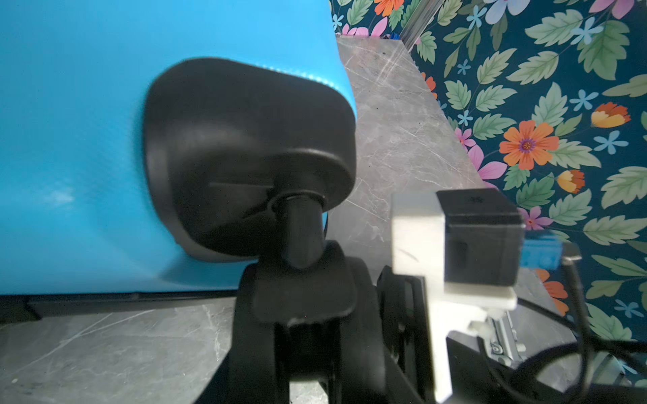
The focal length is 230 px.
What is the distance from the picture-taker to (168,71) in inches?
2.44

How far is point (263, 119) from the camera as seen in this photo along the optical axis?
65 mm

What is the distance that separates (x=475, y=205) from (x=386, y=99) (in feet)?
1.47

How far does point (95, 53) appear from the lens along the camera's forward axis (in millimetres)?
58

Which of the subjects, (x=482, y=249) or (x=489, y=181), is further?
(x=489, y=181)

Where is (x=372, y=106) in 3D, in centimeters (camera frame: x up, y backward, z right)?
(18.2, -45.5, 11.8)

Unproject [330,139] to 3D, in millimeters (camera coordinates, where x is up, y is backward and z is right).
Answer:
(19, -71, 5)

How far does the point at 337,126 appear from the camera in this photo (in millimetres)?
74

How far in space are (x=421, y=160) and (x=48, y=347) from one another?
21.51 inches

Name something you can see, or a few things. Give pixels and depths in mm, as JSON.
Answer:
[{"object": "wheel", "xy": [249, 135], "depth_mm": 62}]

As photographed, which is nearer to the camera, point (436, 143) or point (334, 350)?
point (334, 350)

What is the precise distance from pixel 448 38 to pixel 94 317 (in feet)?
2.39

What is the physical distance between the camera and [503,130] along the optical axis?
440mm

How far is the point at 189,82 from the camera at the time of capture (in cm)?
6.2

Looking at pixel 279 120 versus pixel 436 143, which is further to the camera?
pixel 436 143

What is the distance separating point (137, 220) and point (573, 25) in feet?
1.93

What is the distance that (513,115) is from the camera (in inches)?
16.69

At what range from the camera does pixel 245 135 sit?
0.06 m
